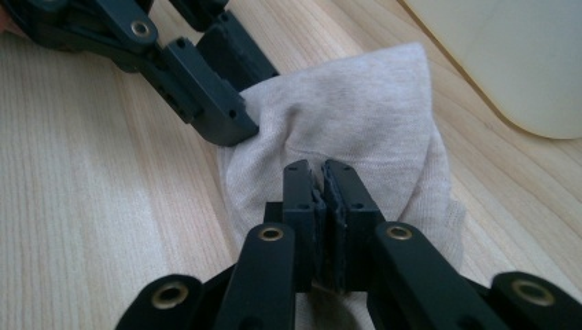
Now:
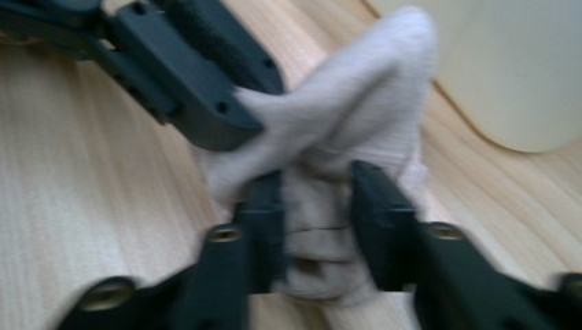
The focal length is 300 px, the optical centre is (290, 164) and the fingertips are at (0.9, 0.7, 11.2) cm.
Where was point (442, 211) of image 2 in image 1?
[464, 192]
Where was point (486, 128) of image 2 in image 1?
[512, 114]
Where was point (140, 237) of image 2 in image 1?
[171, 201]
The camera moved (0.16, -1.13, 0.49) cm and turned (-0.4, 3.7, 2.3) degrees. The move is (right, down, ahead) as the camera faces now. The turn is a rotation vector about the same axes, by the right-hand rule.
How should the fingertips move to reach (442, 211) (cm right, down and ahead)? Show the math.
In image 1: (464, 192)
Lens distortion: small
Without the rotation = (464, 192) rotated by (0.4, -3.7, -2.3) degrees = (440, 183)
Parallax in y = 183 − 211 = -28 px
Pixels from centre = 183 − 164 = 19 px
Depth = (focal length × move down − pixels from centre × move ahead) ÷ parallax = (300 × (-1.13) − 19 × 0.49) ÷ (-28) = (-339 − 9.31) ÷ (-28) = -348.31 ÷ (-28) = 12.4 cm
Right of the camera = (x − centre x) × depth ÷ focal length = (442 − 290) × 12.4 ÷ 300 = 6.3 cm
Down from the camera = (y − centre y) × depth ÷ focal length = (211 − 164) × 12.4 ÷ 300 = 1.9 cm
Offset = (right, down, depth) − fingertips = (6.3, 1.9, 12.4) − (0.9, 0.7, 11.2) = (5.4, 1.2, 1.2) cm
Would the fingertips close on that exact spot? no
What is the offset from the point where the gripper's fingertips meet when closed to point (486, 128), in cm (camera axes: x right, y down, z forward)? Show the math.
In image 1: (512, 114)
Lens distortion: small
Without the rotation = (512, 114) rotated by (0.4, -3.7, -2.3) degrees = (482, 106)
Parallax in y = 106 − 128 = -22 px
Pixels from centre = 106 − 164 = -58 px
Depth = (focal length × move down − pixels from centre × move ahead) ÷ parallax = (300 × (-1.13) − (-58) × 0.49) ÷ (-22) = (-339 − (-28.42)) ÷ (-22) = -310.58 ÷ (-22) = 14.1 cm
Right of the camera = (x − centre x) × depth ÷ focal length = (486 − 290) × 14.1 ÷ 300 = 9.2 cm
Down from the camera = (y − centre y) × depth ÷ focal length = (128 − 164) × 14.1 ÷ 300 = -1.7 cm
Offset = (right, down, depth) − fingertips = (9.2, -1.7, 14.1) − (0.9, 0.7, 11.2) = (8.3, -2.4, 2.9) cm
Would the fingertips close on that exact spot? no
